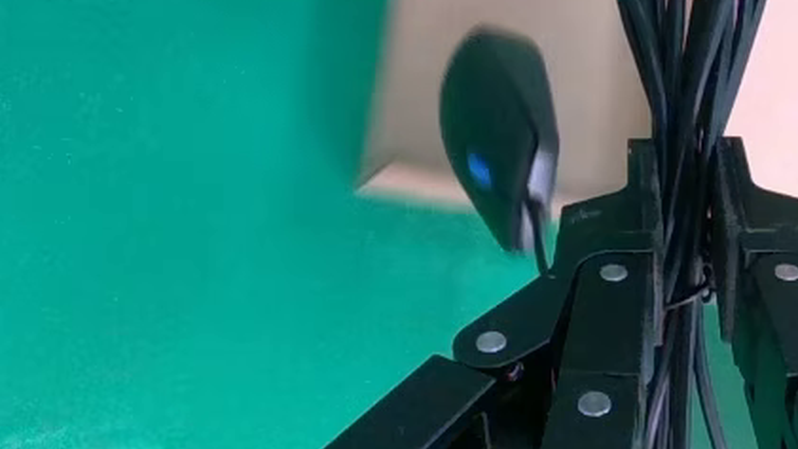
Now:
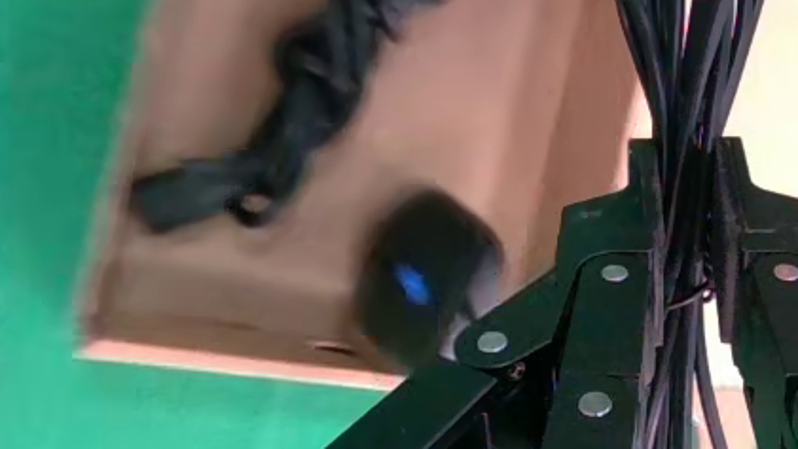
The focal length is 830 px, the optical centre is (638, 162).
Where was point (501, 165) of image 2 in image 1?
[620, 97]
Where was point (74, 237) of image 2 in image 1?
[360, 133]
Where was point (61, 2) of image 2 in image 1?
out of view
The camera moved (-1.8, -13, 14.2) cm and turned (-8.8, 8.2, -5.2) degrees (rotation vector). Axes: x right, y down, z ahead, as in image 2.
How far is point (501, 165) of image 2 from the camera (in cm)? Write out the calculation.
Same point in image 1: (620, 97)
Lens distortion: small
With the camera's turn undone = (620, 97) rotated by (8.8, -8.2, 5.2) degrees = (510, -43)
Shift in y = -43 − 165 = -208 px
Pixels from centre = -43 − 162 = -205 px
Depth = (focal length × move down − pixels from centre × move ahead) ÷ shift = (830 × (-13) − (-205) × 14.2) ÷ (-208) = (-10790 − (-2911)) ÷ (-208) = -7879 ÷ (-208) = 37.9 cm
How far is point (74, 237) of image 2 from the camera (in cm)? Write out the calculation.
Same point in image 1: (360, 133)
Lens distortion: small
With the camera's turn undone = (360, 133) rotated by (8.8, -8.2, 5.2) degrees = (223, -35)
Shift in y = -35 − 237 = -272 px
Pixels from centre = -35 − 162 = -197 px
Depth = (focal length × move down − pixels from centre × move ahead) ÷ shift = (830 × (-13) − (-197) × 14.2) ÷ (-272) = (-10790 − (-2797.4)) ÷ (-272) = -7992.6 ÷ (-272) = 29.4 cm
